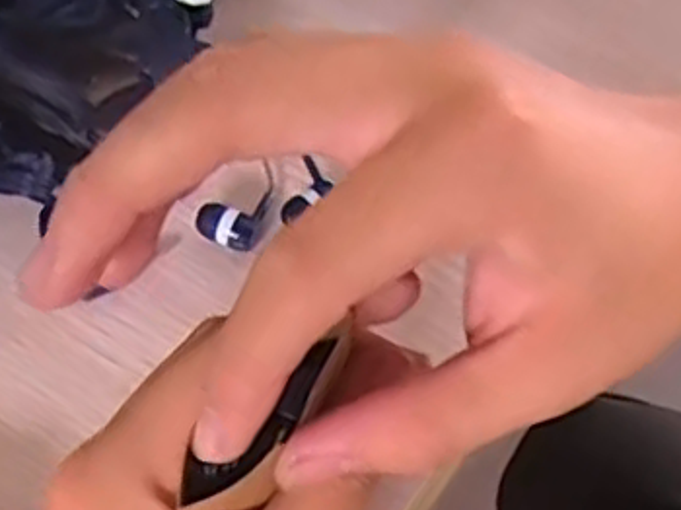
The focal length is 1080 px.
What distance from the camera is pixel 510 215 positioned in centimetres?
20.5

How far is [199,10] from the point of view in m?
0.361

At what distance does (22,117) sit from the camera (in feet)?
1.130

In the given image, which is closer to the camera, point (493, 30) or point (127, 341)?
point (127, 341)

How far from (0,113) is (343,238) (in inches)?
7.14

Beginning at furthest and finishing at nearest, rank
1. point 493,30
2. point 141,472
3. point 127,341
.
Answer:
point 493,30
point 127,341
point 141,472

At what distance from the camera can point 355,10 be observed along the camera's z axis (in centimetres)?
39.3

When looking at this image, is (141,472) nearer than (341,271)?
No

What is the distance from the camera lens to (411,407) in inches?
8.43

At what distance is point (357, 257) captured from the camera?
0.198 metres

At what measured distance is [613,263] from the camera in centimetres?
21.7

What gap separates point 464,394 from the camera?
21.5 centimetres

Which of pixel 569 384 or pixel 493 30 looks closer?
pixel 569 384

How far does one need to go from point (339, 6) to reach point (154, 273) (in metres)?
0.122

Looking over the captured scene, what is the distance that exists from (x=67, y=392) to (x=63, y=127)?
8.3cm

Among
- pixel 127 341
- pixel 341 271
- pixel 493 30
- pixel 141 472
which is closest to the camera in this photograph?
pixel 341 271

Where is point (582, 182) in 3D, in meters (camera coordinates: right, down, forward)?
(0.048, -0.014, 0.211)

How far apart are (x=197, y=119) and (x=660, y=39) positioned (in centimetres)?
22.4

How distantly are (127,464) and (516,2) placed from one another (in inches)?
9.37

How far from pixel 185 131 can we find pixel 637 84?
21.7 centimetres

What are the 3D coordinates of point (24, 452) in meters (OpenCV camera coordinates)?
(-0.088, 0.056, 0.310)

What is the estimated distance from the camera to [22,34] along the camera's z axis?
1.165ft

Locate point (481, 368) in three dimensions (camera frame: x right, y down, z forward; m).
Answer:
(0.029, 0.023, 0.216)
